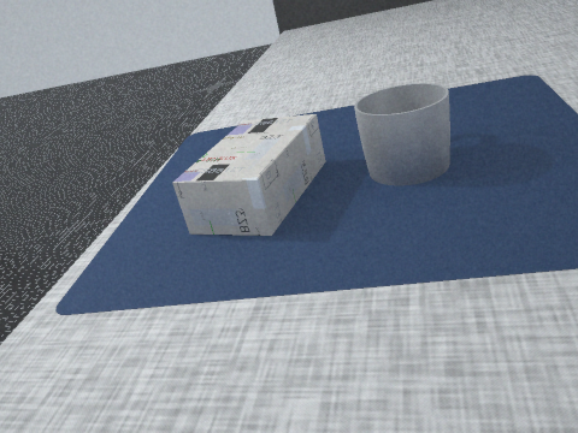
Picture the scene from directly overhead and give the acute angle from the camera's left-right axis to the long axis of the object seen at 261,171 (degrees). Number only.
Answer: 68
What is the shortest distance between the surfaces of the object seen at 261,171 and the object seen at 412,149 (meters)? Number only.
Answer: 0.048
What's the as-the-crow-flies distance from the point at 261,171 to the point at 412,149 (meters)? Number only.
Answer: 0.127
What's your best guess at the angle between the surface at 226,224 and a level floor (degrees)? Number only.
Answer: 90
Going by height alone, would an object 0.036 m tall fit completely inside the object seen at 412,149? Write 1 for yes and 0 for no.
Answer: 1
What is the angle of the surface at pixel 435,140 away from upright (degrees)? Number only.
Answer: 4
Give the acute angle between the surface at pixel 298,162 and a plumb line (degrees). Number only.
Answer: 0
